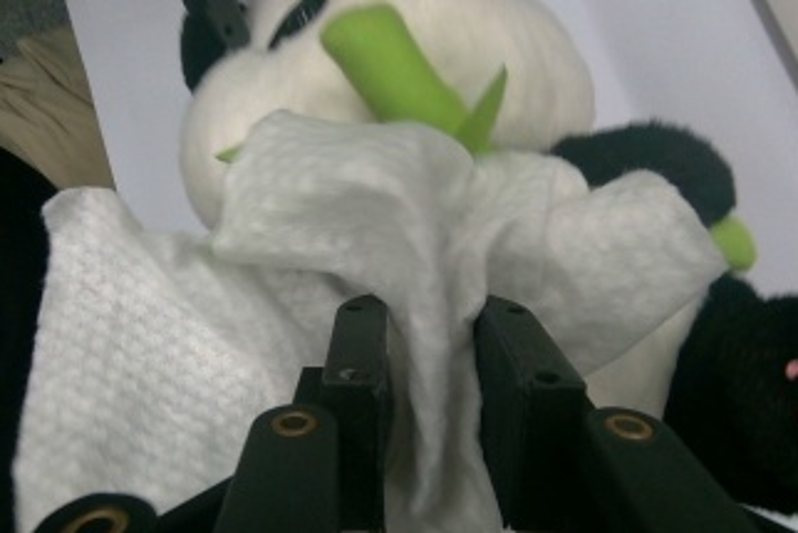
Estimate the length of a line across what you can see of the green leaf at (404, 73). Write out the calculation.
True size: about 4.4 cm
Opposite edges: (326, 29), (491, 123)
Size in the image = sqrt((491 - 326)^2 + (123 - 29)^2) = 190 px
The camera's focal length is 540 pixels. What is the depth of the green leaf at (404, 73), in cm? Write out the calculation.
Distance = focal length * true size / size in the image = 540 * 4.4 / 190 = 12.5 cm
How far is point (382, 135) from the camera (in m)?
0.11
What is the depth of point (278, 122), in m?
0.12
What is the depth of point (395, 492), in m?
0.09
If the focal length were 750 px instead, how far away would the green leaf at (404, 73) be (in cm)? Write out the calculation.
Distance = focal length * true size / size in the image = 750 * 4.4 / 190 = 17.4 cm
